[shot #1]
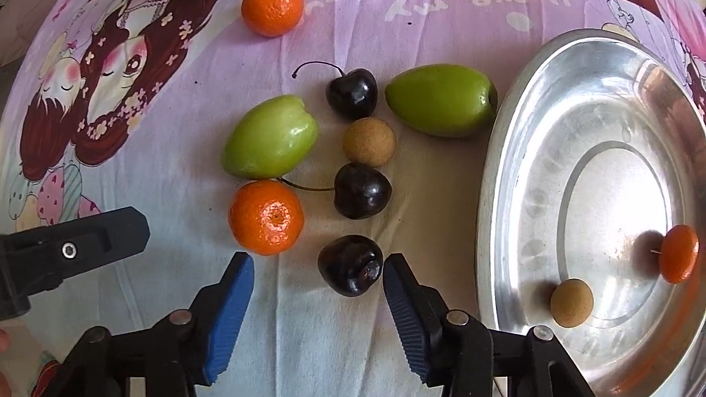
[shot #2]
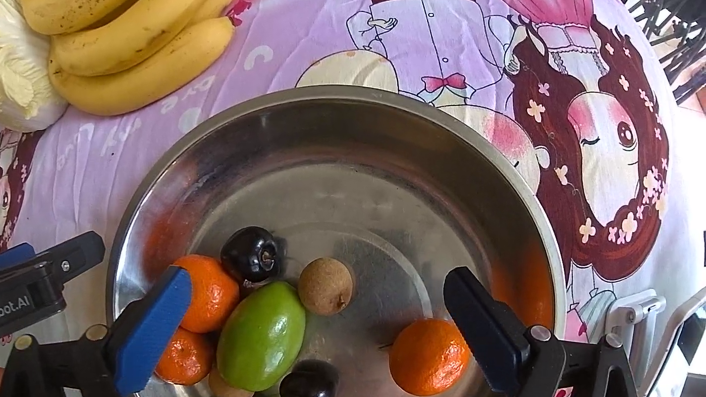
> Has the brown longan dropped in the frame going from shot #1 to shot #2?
yes
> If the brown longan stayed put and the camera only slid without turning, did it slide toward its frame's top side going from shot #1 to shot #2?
yes
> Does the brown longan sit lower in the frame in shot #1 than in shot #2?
no
